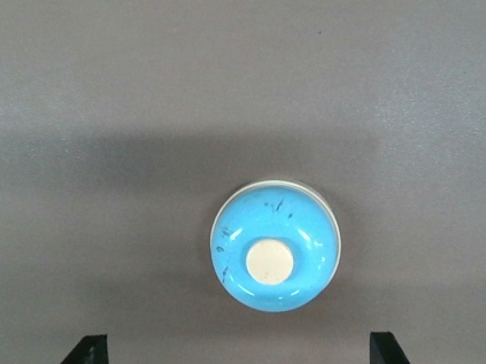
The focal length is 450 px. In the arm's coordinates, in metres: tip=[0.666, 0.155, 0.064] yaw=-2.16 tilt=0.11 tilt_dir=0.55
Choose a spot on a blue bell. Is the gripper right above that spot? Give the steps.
Blue bell: pixel (275, 248)
Where the gripper would land: (251, 307)
Offset right in the image: about 0.012 m
Offset up in the image: about 0.029 m
Image right, in the arm's axes = (cos(yaw), sin(yaw)) = (cos(-2.16), sin(-2.16)) = (-0.556, -0.831)
Image up, in the arm's axes = (-sin(yaw), cos(yaw)) = (0.831, -0.556)
Move = offset right * image right + offset up * image up = 0.012 * (-0.556, -0.831) + 0.029 * (0.831, -0.556) = (0.017, -0.026) m
Target = tip + move = (0.666, 0.155) + (0.017, -0.026) = (0.683, 0.129) m
Distance to move = sqrt(0.017^2 + (-0.026)^2) = 0.031 m
Lined up (within 0.02 m)? 0.031 >= 0.02, so no
